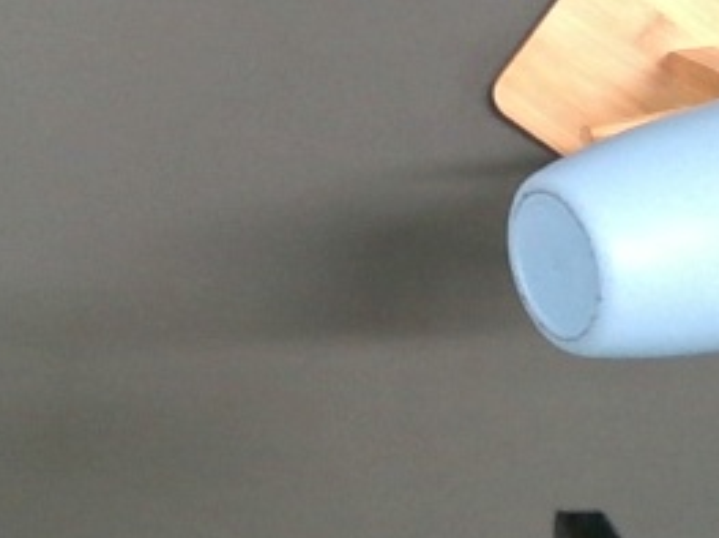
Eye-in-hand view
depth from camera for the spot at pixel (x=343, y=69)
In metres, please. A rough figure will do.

About 0.60 m

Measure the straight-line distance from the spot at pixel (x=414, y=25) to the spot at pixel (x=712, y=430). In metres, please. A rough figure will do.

About 0.30 m

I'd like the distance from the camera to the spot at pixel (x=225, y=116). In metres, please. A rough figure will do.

About 0.61 m

